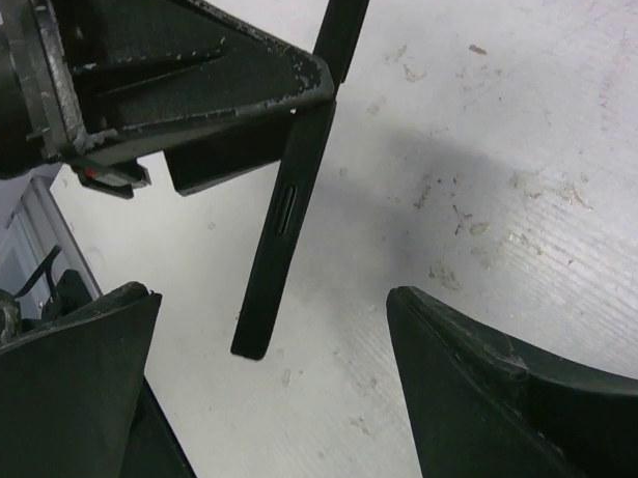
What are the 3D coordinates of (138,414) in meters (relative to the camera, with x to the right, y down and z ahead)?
(-0.152, 0.148, 0.366)

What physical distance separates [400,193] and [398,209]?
0.42 inches

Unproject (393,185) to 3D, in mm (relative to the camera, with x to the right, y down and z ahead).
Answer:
(47, -34, 291)

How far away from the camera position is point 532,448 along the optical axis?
0.070 meters

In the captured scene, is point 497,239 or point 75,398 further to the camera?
point 497,239

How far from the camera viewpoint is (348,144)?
31.7cm

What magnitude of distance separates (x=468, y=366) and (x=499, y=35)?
24.7cm

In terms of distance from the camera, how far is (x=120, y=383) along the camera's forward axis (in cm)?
11.3

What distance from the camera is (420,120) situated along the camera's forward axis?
29.1 cm

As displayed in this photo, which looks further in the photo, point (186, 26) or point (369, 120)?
point (369, 120)

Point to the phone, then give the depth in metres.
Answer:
[282, 212], 0.148 metres

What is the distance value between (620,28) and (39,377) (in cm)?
29.5

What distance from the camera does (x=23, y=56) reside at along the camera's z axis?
0.410 ft

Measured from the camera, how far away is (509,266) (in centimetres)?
24.4

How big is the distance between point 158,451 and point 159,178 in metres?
0.243

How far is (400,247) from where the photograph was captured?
0.279 meters

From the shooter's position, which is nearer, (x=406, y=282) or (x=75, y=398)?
(x=75, y=398)

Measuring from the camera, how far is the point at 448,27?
11.64 inches
